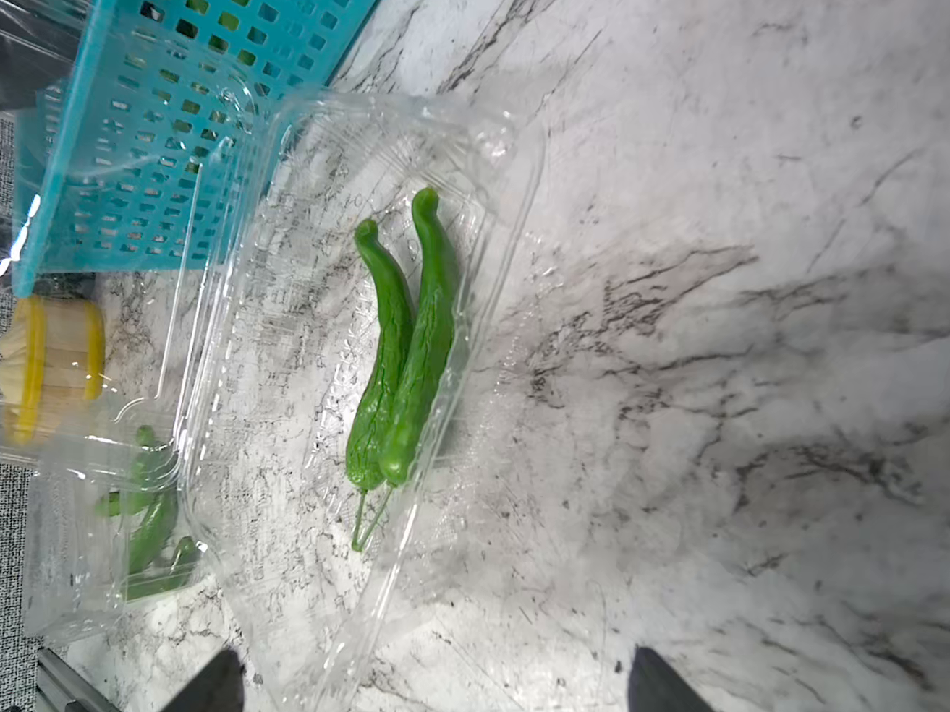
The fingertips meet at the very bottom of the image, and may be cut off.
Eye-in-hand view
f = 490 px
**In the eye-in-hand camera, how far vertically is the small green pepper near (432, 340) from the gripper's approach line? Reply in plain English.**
Just 3.0cm up.

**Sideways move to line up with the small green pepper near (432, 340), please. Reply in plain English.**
Maybe 0.2cm left.

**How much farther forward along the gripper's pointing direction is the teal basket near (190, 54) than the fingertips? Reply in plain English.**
19.0cm ahead.

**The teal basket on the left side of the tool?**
Yep

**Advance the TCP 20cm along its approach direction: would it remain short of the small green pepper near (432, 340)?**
Nope

